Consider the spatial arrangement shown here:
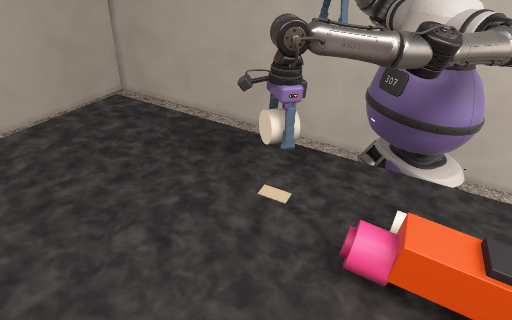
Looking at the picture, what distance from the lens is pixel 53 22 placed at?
2.529 metres

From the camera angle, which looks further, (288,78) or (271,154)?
(271,154)

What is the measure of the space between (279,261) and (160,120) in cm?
65.4

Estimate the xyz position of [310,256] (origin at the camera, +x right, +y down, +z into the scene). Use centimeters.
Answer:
(10.2, 18.0, 60.0)

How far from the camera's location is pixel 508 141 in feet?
6.758

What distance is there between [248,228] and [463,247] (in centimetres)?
36.8

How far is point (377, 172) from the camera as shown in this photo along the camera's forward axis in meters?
0.861

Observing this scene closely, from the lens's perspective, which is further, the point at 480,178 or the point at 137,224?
the point at 480,178

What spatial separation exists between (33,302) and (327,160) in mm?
708

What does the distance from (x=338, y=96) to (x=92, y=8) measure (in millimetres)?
2242

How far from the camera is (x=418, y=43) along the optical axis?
632 mm

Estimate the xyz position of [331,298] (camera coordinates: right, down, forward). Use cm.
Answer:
(12.4, 22.7, 52.7)

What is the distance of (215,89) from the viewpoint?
285.9cm

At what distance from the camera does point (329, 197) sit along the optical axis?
29.72 inches

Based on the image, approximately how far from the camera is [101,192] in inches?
28.19

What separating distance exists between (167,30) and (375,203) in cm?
260.7

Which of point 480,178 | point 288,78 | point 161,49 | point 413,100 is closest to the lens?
point 288,78

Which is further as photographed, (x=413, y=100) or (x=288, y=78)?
(x=413, y=100)

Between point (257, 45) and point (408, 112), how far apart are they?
1.697 m

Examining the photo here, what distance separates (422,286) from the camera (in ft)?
1.601

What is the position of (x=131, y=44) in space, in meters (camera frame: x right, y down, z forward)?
(-1.179, -1.093, 3.040)

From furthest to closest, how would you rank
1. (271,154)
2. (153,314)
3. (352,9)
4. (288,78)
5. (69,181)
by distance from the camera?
(352,9) > (271,154) > (69,181) > (288,78) > (153,314)

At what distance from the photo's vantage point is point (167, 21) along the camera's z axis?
2.752 m
